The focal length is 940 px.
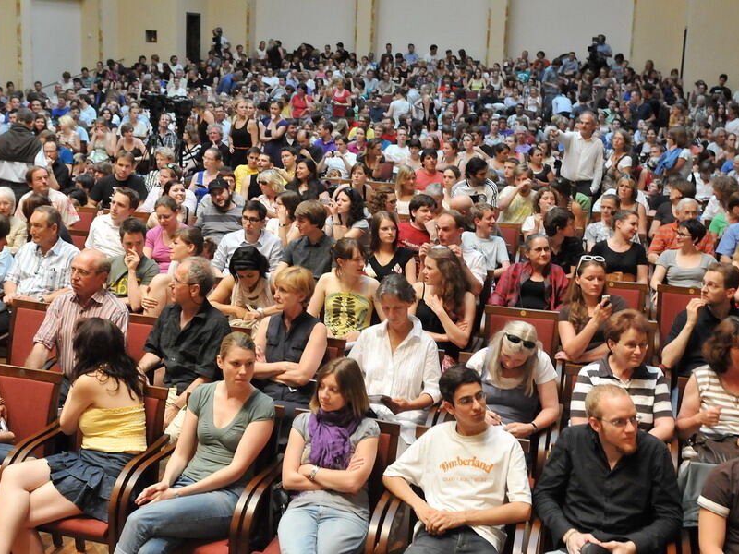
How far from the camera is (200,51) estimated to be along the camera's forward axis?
21.7 m

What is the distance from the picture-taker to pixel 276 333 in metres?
4.11

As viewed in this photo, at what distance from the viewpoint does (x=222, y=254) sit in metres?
5.58

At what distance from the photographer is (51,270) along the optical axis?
5.09 meters

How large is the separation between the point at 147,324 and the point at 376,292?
3.52ft

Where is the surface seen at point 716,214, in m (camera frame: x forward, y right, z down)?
(6.92, 2.52, -0.45)

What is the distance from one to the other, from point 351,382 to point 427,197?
8.52 ft

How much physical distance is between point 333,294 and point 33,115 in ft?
17.9

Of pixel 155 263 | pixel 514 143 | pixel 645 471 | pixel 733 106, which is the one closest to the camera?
pixel 645 471

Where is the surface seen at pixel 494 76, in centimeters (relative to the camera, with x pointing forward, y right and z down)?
(1790, 237, -380)

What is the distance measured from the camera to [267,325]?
4179 mm

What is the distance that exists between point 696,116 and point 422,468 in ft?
43.1

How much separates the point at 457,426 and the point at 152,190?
475 cm

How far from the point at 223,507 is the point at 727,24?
17248 millimetres

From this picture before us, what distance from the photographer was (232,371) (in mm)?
3437

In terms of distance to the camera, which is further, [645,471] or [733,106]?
[733,106]

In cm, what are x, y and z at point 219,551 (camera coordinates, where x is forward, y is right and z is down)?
(322, -51, 94)

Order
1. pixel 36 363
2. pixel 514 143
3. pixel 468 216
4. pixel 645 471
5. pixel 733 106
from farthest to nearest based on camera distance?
pixel 733 106, pixel 514 143, pixel 468 216, pixel 36 363, pixel 645 471

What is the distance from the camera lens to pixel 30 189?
7.59 metres

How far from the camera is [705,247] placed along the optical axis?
5961 millimetres

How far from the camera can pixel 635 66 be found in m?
19.7

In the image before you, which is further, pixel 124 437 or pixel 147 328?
pixel 147 328
